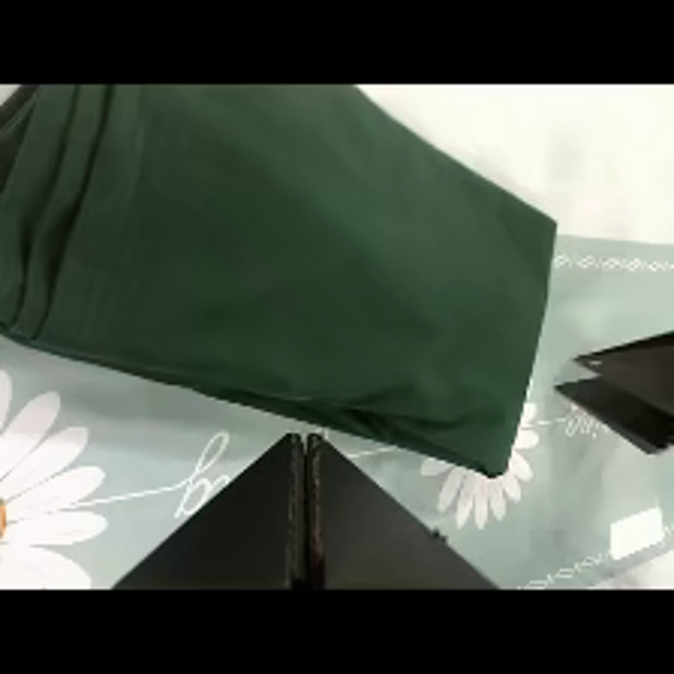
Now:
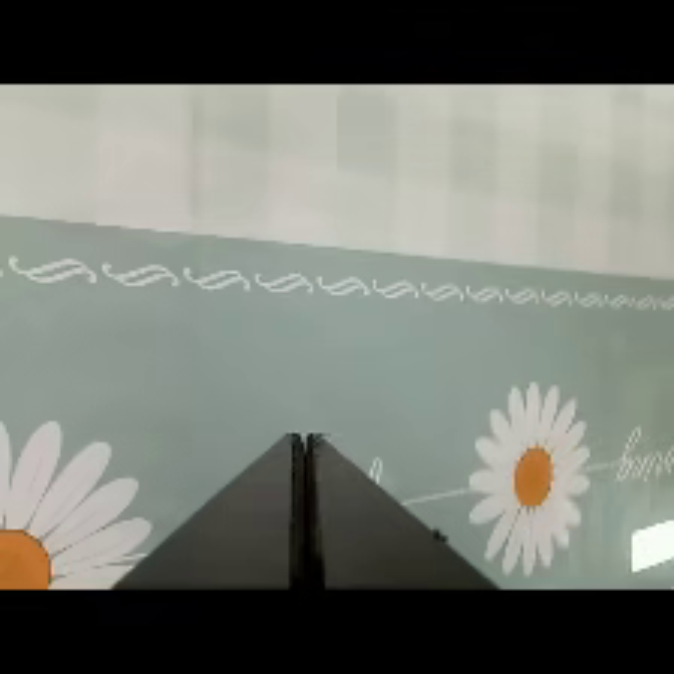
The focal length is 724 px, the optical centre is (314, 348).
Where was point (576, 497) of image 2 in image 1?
[526, 452]
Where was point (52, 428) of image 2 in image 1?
[0, 382]
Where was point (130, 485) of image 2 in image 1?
[80, 437]
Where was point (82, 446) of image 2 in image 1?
[31, 399]
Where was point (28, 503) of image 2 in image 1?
out of view
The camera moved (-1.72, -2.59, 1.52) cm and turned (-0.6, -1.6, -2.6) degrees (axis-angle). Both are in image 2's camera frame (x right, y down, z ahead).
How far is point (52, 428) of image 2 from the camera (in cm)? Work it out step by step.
In image 1: (0, 382)
Lens distortion: small
Corrected for the turn = (0, 382) rotated by (0.6, 1.6, 2.6) degrees = (23, 360)
Parallax in y = 360 - 428 = -68 px
Pixels from centre = 360 - 348 = 12 px
Depth = (focal length · move down - pixels from centre · move ahead) / parallax = (724 · (-2.59) - 12 · 1.52) / (-68) = (-1875.16 - 18.24) / (-68) = -1893.4 / (-68) = 27.8 cm
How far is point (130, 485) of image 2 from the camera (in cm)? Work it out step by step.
In image 1: (80, 437)
Lens distortion: small
Corrected for the turn = (80, 437) rotated by (0.6, 1.6, 2.6) degrees = (99, 418)
Parallax in y = 418 - 485 = -67 px
Pixels from centre = 418 - 348 = 70 px
Depth = (focal length · move down - pixels from centre · move ahead) / parallax = (724 · (-2.59) - 70 · 1.52) / (-67) = (-1875.16 - 106.4) / (-67) = -1981.56 / (-67) = 29.6 cm
